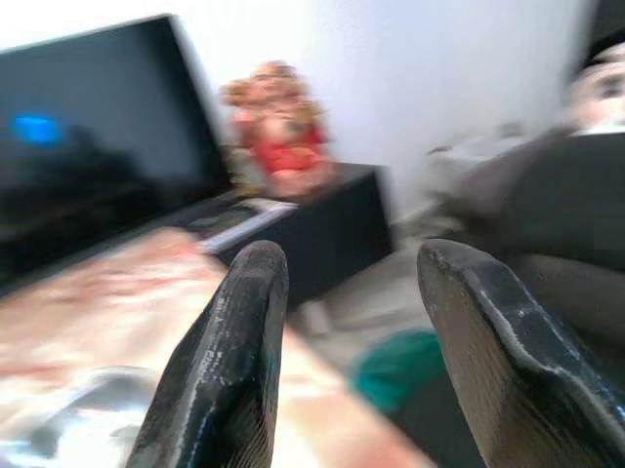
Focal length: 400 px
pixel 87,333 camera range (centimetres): 46
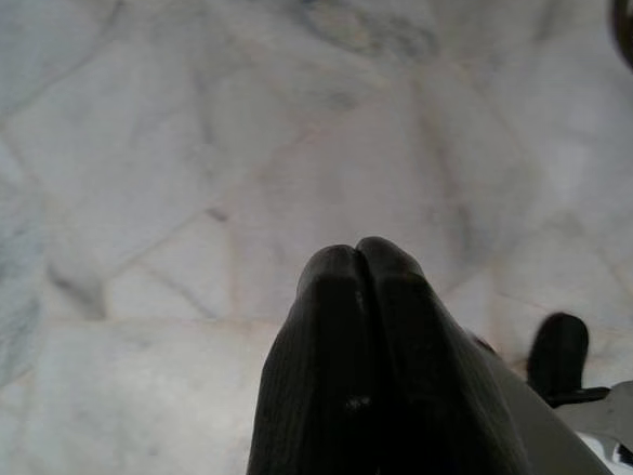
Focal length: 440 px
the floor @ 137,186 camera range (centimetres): 67
